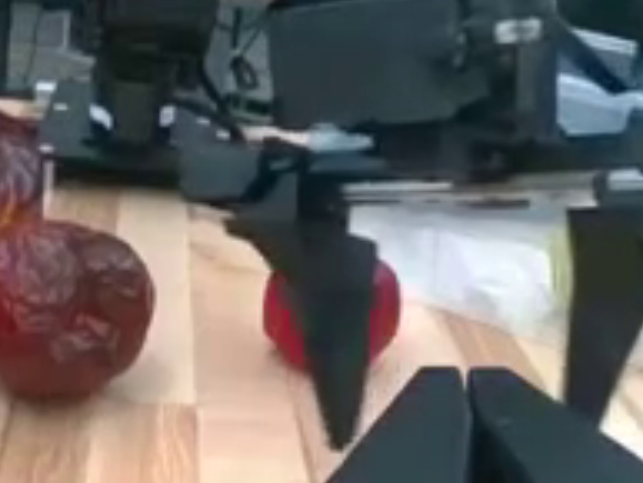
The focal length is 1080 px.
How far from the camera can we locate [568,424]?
0.090 m

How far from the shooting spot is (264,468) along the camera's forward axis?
44.8 cm

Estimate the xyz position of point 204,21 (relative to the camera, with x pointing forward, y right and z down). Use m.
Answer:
(0.709, -0.075, -0.144)

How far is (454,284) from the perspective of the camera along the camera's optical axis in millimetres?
612

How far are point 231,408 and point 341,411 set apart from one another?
0.500ft

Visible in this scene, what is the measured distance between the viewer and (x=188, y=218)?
70.9 cm

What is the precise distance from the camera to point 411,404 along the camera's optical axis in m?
0.095

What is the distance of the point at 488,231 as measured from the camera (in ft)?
1.954

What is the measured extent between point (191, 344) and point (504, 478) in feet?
1.520

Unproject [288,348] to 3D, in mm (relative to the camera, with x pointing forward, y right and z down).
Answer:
(530, -16, 52)

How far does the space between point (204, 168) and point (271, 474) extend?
0.495 feet

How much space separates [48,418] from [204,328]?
120 mm

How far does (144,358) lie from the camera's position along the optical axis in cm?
52.3

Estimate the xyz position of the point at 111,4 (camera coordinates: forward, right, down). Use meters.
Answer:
(0.696, -0.133, -0.151)

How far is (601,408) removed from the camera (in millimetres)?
303

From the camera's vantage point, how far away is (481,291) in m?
0.606
